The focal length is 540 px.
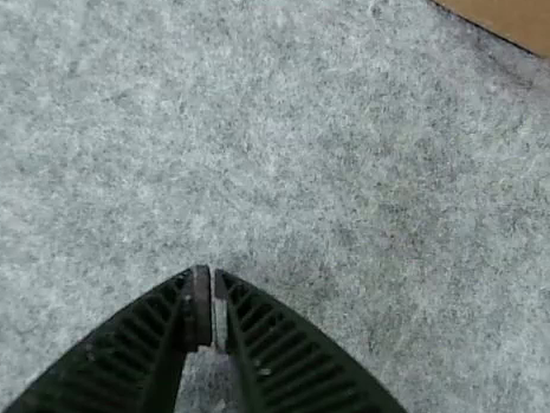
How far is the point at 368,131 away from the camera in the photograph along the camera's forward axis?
0.163 m

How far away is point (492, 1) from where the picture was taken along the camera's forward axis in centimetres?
17.3

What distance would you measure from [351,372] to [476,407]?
82mm

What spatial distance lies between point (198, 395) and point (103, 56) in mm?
94

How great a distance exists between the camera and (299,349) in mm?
99

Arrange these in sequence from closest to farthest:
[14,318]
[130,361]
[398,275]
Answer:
1. [130,361]
2. [14,318]
3. [398,275]

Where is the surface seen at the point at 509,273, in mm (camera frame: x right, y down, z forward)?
(70, 20, 168)

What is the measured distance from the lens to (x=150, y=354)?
0.325 ft

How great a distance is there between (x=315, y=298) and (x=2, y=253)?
82mm

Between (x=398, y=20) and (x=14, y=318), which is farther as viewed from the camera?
(x=398, y=20)

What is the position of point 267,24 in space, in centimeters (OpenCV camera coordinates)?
(-0.2, -5.5, 16.0)

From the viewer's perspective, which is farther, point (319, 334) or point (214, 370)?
point (214, 370)

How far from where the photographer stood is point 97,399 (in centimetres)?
8.8

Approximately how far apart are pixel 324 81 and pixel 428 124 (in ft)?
0.116

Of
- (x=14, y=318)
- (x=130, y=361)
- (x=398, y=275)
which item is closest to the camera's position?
(x=130, y=361)

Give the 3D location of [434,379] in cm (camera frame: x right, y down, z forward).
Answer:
(4.4, 4.8, 15.5)

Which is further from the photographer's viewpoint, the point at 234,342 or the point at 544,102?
the point at 544,102

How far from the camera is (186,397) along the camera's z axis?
135 millimetres

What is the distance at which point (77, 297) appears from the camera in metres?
0.131

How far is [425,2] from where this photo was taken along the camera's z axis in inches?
6.98

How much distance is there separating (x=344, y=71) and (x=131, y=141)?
0.068 m

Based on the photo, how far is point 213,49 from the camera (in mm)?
154

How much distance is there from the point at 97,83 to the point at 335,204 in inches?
2.93
